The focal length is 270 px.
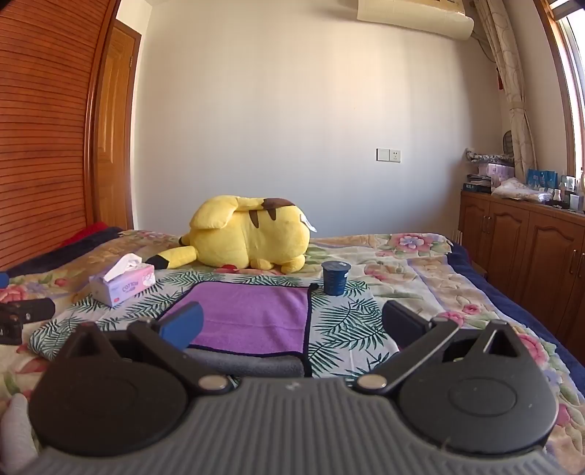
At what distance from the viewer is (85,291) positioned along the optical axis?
55.4 cm

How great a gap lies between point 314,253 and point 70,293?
803 mm

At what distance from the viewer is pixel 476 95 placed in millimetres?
1479

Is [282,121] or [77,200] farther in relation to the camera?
[282,121]

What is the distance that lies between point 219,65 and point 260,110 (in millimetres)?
494

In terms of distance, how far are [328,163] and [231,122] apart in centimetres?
72.4

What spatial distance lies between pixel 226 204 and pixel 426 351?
79.5cm

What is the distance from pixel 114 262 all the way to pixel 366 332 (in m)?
0.774

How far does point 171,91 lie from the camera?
1673 mm

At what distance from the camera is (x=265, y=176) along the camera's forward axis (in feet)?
5.858

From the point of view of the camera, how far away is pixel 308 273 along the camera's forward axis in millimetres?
804

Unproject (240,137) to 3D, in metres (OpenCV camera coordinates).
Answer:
(-0.366, -0.697, 1.733)

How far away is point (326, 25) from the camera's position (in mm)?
1476

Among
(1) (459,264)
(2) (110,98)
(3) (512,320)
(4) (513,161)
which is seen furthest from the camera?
(2) (110,98)

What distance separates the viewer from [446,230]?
1.755m

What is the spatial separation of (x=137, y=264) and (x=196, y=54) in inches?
71.10

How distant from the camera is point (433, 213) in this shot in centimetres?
173.8

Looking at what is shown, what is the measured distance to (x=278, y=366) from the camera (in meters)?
0.339

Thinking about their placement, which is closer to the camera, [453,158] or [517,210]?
[517,210]

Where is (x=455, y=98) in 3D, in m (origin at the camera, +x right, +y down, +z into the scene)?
(1.177, -1.035, 1.514)

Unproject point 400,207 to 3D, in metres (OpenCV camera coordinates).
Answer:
(0.731, -0.226, 1.754)

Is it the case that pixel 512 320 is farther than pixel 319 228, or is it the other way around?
pixel 319 228

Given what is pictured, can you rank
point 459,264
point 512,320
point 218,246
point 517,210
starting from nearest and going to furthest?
point 512,320
point 218,246
point 459,264
point 517,210
